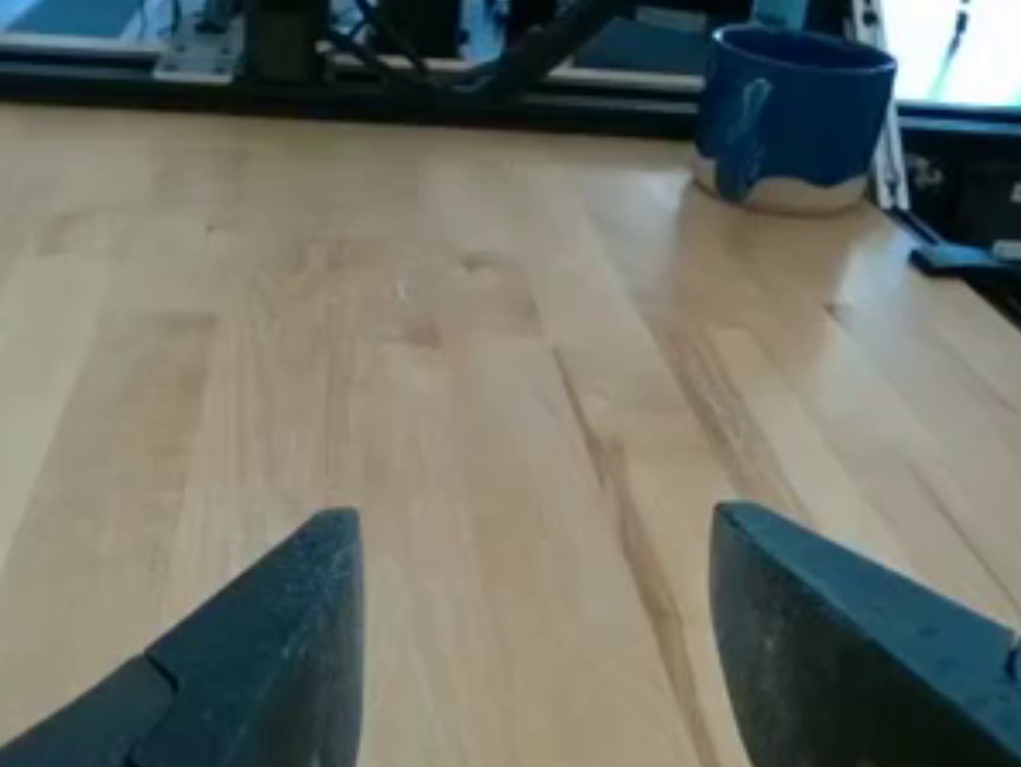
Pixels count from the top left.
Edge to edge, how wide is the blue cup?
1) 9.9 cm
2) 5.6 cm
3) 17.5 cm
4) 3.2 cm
1
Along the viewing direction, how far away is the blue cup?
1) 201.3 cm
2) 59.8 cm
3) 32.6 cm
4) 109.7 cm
2
